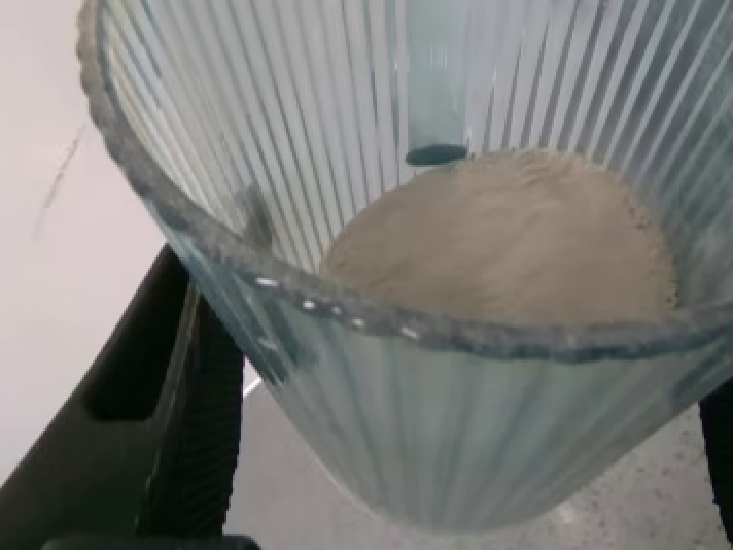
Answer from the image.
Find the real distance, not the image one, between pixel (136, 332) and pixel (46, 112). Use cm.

33.0 cm.

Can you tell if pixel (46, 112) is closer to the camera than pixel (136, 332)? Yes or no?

No.

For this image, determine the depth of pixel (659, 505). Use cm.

28.5 cm.

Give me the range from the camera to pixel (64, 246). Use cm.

44.4 cm.

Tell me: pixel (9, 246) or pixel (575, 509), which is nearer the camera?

Pixel (575, 509).

